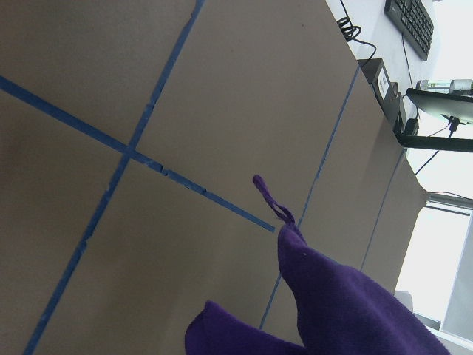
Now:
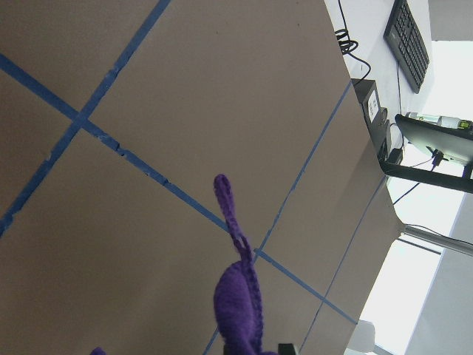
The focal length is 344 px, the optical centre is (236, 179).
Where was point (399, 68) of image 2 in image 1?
[404, 39]
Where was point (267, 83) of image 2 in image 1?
[281, 85]
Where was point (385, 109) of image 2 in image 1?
[395, 83]
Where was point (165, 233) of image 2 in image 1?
[209, 236]
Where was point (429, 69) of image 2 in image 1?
[434, 35]
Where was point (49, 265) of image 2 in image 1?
[120, 278]
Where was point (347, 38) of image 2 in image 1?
[350, 24]
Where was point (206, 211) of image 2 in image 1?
[242, 212]
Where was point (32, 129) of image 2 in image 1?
[93, 167]
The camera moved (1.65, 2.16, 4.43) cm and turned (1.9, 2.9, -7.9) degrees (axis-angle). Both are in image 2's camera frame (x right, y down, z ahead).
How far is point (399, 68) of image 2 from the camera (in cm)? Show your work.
In image 1: (404, 39)
Lens distortion: small
With the camera's turn undone = (404, 39) rotated by (-1.9, -2.9, 7.9) degrees = (397, 77)
Disparity in y = 77 − 68 = 9 px, too small to triangulate
Depth ≈ 116.2 cm
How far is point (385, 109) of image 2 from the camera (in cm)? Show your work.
In image 1: (395, 83)
Lens distortion: small
With the camera's turn undone = (395, 83) rotated by (-1.9, -2.9, 7.9) degrees = (384, 118)
Disparity in y = 118 − 109 = 9 px, too small to triangulate
Depth ≈ 103.7 cm
